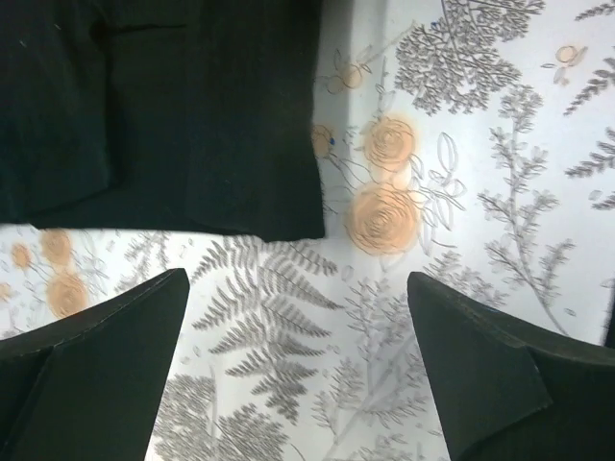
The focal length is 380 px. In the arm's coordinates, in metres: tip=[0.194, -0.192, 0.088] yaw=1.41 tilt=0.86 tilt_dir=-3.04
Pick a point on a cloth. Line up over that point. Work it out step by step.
Cloth: at (159, 114)
Going straight down, the gripper lands at: (334, 258)
Offset right in the image ≈ -0.111 m
Offset up in the image ≈ 0.087 m
Image right, in the arm's axes = (cos(yaw), sin(yaw)) = (cos(1.41), sin(1.41)) = (0.160, 0.987)
Image up, in the arm's axes = (-sin(yaw), cos(yaw)) = (-0.987, 0.160)
Move = offset right * image right + offset up * image up = -0.111 * (0.160, 0.987) + 0.087 * (-0.987, 0.160) = (-0.104, -0.096) m
Goal = tip + move = (0.194, -0.192) + (-0.104, -0.096) = (0.090, -0.288) m
Distance to move = sqrt((-0.104)^2 + (-0.096)^2) = 0.142 m
Lined up to begin with (within 0.02 m)? 0.142 >= 0.02, so no
